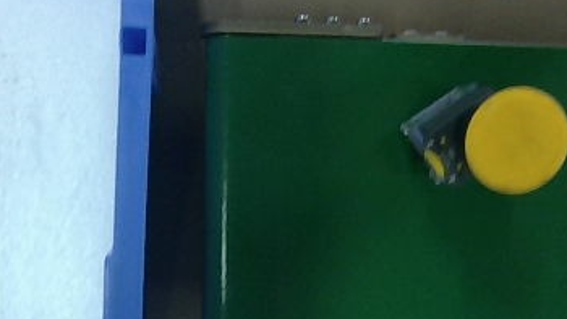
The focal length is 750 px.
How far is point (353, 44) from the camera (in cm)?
33.7
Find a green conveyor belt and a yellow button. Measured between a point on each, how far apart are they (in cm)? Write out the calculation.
Green conveyor belt: pixel (341, 253), depth ≈ 35.3 cm
Yellow button: pixel (517, 136), depth ≈ 31.1 cm
Difference in the image plane ≈ 8.2 cm
Depth difference = 35.3 − 31.1 = 4.2 cm
Distance = √(difference in the image plane² + depth difference²) = √(8.2² + 4.2²) = 9.2 cm
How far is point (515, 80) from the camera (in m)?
0.340
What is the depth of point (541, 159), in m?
0.312
